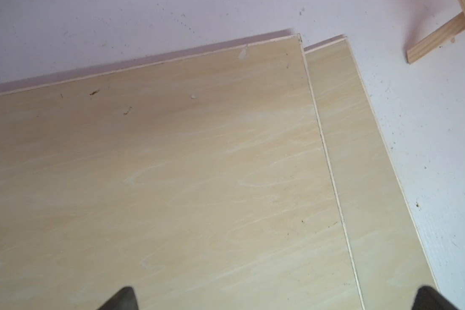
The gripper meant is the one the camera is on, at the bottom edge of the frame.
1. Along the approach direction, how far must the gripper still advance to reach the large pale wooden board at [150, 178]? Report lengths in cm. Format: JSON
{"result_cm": 15.9}
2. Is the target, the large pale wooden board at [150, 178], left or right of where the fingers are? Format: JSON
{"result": "left"}
